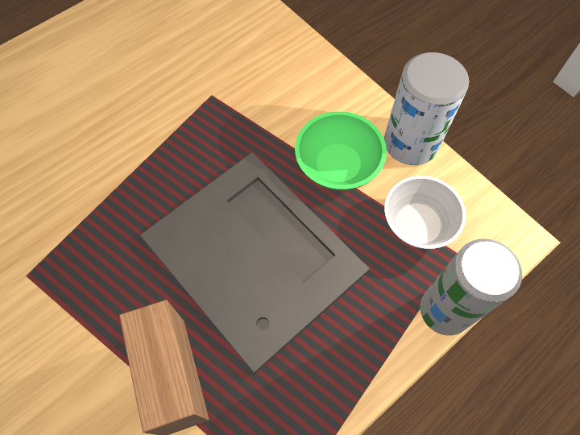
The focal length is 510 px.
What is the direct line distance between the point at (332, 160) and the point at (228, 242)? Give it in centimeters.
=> 16
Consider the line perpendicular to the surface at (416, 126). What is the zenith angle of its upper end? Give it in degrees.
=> 90
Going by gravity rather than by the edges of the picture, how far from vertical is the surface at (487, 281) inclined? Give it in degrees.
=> 90
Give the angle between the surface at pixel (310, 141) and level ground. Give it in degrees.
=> 54
